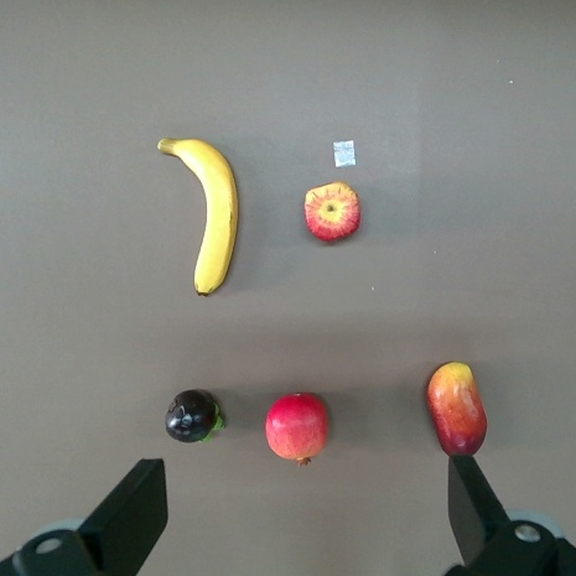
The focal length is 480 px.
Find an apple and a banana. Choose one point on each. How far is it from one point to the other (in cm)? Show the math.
Apple: at (332, 212), depth ≈ 53.9 cm
Banana: at (201, 156), depth ≈ 55.6 cm
Difference across the image ≈ 16.7 cm
Depth difference = 55.6 − 53.9 = 1.7 cm
Distance = √(difference across the image² + depth difference²) = √(16.7² + 1.7²) = 16.8 cm
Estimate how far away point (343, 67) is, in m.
0.56
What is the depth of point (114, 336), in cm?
61.2
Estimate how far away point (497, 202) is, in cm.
58.6
